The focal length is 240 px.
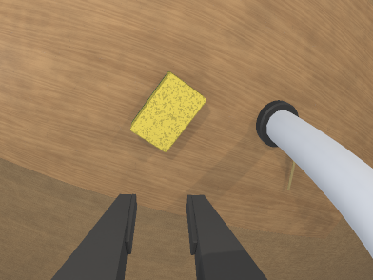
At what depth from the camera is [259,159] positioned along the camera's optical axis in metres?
0.474

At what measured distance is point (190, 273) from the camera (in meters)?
1.508

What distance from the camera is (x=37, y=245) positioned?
1241 mm

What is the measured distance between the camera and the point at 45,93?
1.163 ft

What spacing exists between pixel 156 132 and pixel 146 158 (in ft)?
0.248

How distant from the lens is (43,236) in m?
1.212

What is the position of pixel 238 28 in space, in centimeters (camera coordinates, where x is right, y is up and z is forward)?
(9.2, 18.5, 36.7)

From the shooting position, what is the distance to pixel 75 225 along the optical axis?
1.203 metres

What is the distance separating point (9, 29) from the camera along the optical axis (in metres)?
0.297

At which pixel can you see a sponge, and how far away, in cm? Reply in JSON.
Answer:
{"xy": [168, 112], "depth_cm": 36.9}

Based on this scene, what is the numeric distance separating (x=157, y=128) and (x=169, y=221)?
40.11 inches

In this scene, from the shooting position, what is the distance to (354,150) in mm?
520

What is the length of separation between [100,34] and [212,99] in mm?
219

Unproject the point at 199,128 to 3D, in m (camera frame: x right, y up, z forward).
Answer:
(0.023, 0.021, 0.426)

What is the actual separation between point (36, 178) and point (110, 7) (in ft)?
3.508
